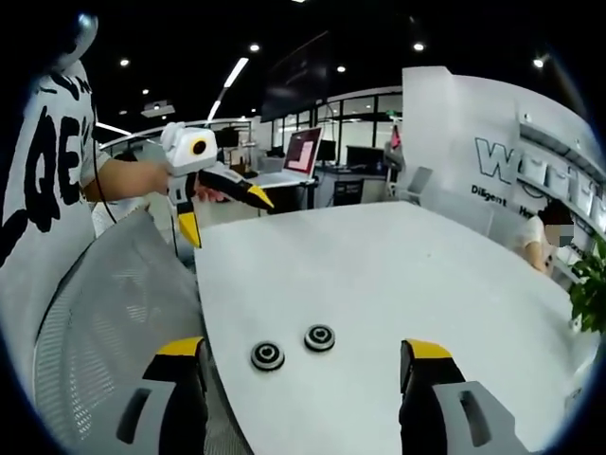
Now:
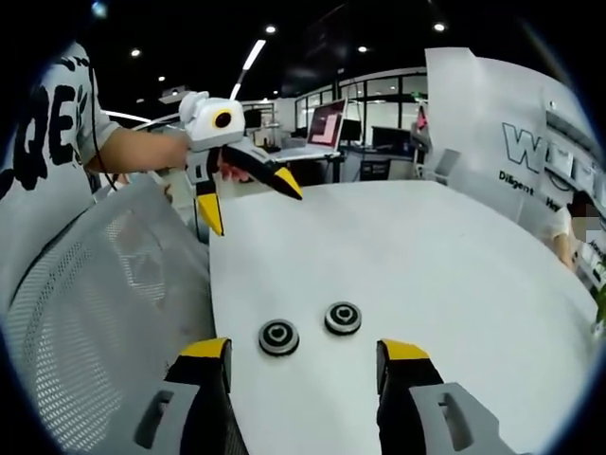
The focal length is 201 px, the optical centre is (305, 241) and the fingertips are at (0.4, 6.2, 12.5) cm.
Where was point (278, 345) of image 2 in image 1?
[268, 362]
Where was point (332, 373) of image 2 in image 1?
[314, 383]
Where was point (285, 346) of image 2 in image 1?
[274, 362]
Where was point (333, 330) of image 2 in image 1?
[312, 348]
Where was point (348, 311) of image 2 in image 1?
[324, 332]
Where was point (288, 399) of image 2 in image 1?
[280, 405]
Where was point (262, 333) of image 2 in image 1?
[254, 352]
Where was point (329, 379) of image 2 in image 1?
[311, 388]
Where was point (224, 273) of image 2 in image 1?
[212, 298]
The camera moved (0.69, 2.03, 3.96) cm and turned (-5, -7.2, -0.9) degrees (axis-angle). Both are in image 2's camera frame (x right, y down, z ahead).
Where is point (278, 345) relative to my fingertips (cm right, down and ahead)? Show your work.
In image 1: (268, 362)
Lens distortion: too large to triangulate
Estimated depth ≈ 18.6 cm
Right of the camera ≈ -2.7 cm
Down from the camera ≈ 10.7 cm
Offset = (right, down, depth) - fingertips = (-2.7, 10.7, 18.6) - (0.4, 6.2, 12.5) = (-3.1, 4.5, 6.1) cm
Between the fingers? no
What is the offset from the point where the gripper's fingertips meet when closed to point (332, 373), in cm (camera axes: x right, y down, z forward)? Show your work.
In image 1: (314, 383)
Lens distortion: too large to triangulate
Estimated depth ≈ 16.7 cm
Right of the camera ≈ 2.8 cm
Down from the camera ≈ 13.1 cm
Offset = (right, down, depth) - fingertips = (2.8, 13.1, 16.7) - (0.4, 6.2, 12.5) = (2.4, 6.9, 4.2) cm
Between the fingers? no
